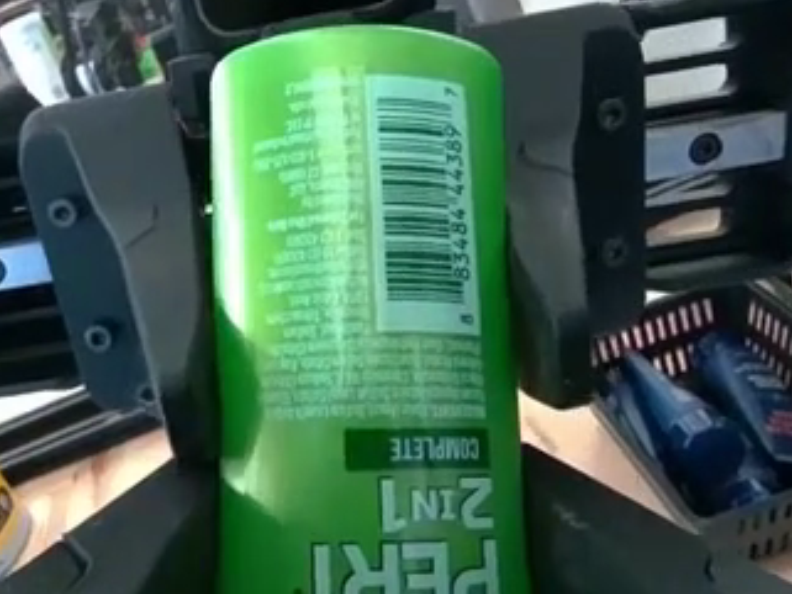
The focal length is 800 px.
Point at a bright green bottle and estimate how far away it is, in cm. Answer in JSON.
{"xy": [358, 351], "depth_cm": 8.5}
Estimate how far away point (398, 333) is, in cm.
8.6
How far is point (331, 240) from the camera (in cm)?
8.8
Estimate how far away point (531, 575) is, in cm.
9.0
